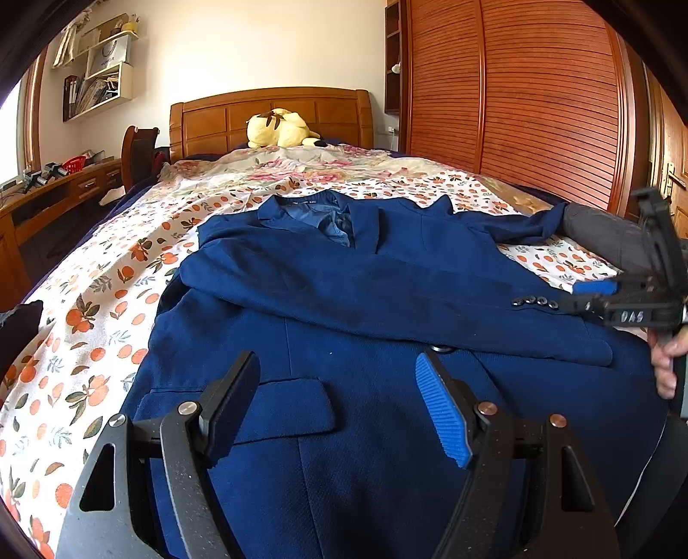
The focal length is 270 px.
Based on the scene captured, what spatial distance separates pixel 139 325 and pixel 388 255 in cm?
30.4

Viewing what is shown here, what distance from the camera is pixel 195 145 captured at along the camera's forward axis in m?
1.341

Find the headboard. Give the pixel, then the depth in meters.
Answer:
[208,127], 1.325 meters

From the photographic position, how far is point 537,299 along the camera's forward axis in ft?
0.698

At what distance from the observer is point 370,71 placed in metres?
1.483

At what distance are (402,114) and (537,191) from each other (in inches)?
42.83

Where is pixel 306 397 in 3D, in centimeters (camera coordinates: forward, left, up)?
(14.1, 1.7, -6.2)

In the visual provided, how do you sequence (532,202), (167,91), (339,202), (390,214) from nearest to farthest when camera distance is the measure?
(390,214) < (339,202) < (532,202) < (167,91)

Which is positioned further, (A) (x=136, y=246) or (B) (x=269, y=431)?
(A) (x=136, y=246)

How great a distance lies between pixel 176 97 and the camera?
47.35 inches

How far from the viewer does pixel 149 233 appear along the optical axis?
1.150 ft

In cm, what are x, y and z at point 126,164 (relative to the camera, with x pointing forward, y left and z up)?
(77.6, 90.2, 52.9)

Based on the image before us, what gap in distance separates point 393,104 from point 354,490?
6.834 feet

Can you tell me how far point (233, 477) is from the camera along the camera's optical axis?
0.094 m

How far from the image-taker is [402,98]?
51.30 inches

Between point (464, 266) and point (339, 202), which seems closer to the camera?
point (464, 266)

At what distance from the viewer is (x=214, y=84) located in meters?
1.255

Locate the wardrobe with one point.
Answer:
(537, 94)

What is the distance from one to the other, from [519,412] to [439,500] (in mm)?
76

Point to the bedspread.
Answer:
(107, 310)
